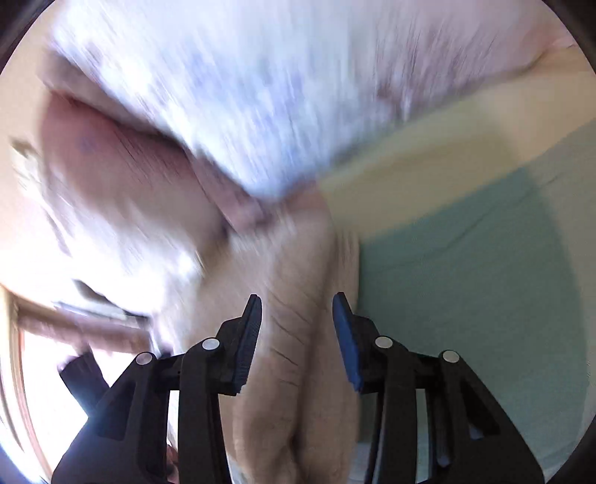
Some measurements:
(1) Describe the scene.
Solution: A black two-fingered gripper is open in front of a beige, folded-looking piece of fabric. Fluffy white and pinkish cushion-like items lie beyond it, next to a surface with green and cream areas. Bright light comes in at the lower left.
(2) what depth is pixel x=262, y=367 at
Measure in cm.
Solution: approximately 9.8 cm
(3) Tell me the distance from the viewpoint to the point seen at x=294, y=298. Measure in cm.
Solution: approximately 11.9 cm
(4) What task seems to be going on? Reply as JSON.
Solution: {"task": "possibly grasping or moving the beige fabric", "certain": false}
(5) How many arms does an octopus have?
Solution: Eight arms
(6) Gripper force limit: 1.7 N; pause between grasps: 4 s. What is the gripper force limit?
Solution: The gripper force limit is 1.7 N.
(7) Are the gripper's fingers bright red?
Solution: No, the gripper's fingers are black.
